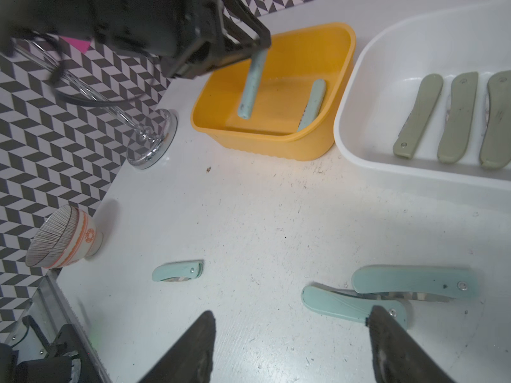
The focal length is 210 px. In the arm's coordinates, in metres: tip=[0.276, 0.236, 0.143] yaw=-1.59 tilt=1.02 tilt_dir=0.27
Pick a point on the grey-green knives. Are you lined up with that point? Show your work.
Grey-green knives: pixel (458, 119)
Spot straight below the gripper: (339, 321)
Offset right in the image ≈ 0.142 m
Offset up in the image ≈ 0.170 m
Image right, in the arm's axes = (cos(yaw), sin(yaw)) = (cos(-1.59), sin(-1.59)) = (-0.019, -1.000)
Image up, in the arm's axes = (-sin(yaw), cos(yaw)) = (1.000, -0.019)
Move = offset right × image right + offset up × image up = 0.142 × (-0.019, -1.000) + 0.170 × (1.000, -0.019) = (0.167, -0.145) m
Goal = tip + move = (0.276, 0.236) + (0.167, -0.145) = (0.443, 0.091) m
Distance to move = √(0.167² + (-0.145)²) = 0.221 m
Lined up (within 0.02 m)? 0.221 ≥ 0.02, so no
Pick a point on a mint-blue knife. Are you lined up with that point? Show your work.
Mint-blue knife: pixel (253, 86)
Spot straight below the gripper: (339, 321)
Offset right in the image ≈ -0.046 m
Offset up in the image ≈ 0.209 m
Image right, in the arm's axes = (cos(yaw), sin(yaw)) = (cos(-1.59), sin(-1.59)) = (-0.019, -1.000)
Image up, in the arm's axes = (-sin(yaw), cos(yaw)) = (1.000, -0.019)
Move = offset right × image right + offset up × image up = -0.046 × (-0.019, -1.000) + 0.209 × (1.000, -0.019) = (0.210, 0.042) m
Goal = tip + move = (0.276, 0.236) + (0.210, 0.042) = (0.486, 0.278) m
Distance to move = √(0.210² + 0.042²) = 0.214 m
Lined up (within 0.02 m)? 0.214 ≥ 0.02, so no
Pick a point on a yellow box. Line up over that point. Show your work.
Yellow box: pixel (288, 137)
Spot straight below the gripper: (339, 321)
Offset right in the image ≈ -0.024 m
Offset up in the image ≈ 0.174 m
Image right, in the arm's axes = (cos(yaw), sin(yaw)) = (cos(-1.59), sin(-1.59)) = (-0.019, -1.000)
Image up, in the arm's axes = (-sin(yaw), cos(yaw)) = (1.000, -0.019)
Move = offset right × image right + offset up × image up = -0.024 × (-0.019, -1.000) + 0.174 × (1.000, -0.019) = (0.174, 0.021) m
Goal = tip + move = (0.276, 0.236) + (0.174, 0.021) = (0.450, 0.257) m
Distance to move = √(0.174² + 0.021²) = 0.175 m
Lined up before moving (within 0.02 m)? 0.175 ≥ 0.02, so no
